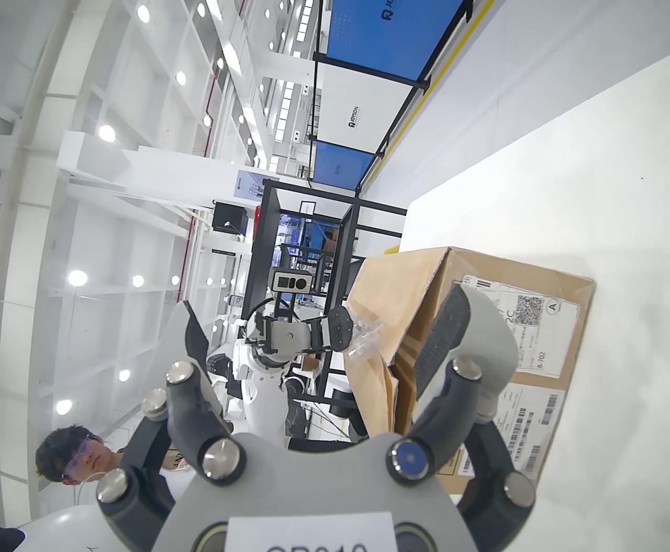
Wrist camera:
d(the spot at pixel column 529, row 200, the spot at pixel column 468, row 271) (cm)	20.4
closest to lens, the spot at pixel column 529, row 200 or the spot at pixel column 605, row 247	spot at pixel column 605, row 247
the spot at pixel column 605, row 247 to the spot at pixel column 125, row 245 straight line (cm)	540.9
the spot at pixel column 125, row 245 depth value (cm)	415.8
